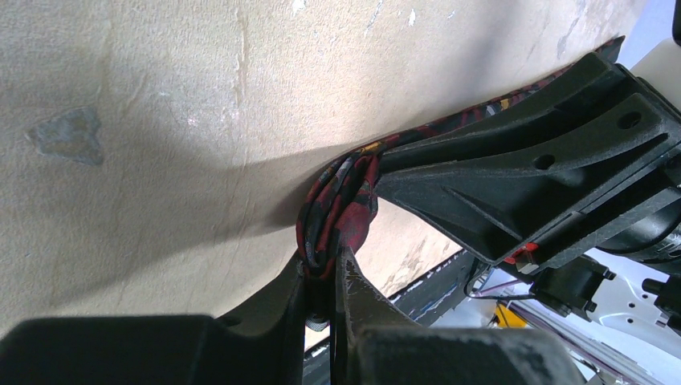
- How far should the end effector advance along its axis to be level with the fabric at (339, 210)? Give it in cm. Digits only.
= 1.6
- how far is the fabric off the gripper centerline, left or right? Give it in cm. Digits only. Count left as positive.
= -0.5
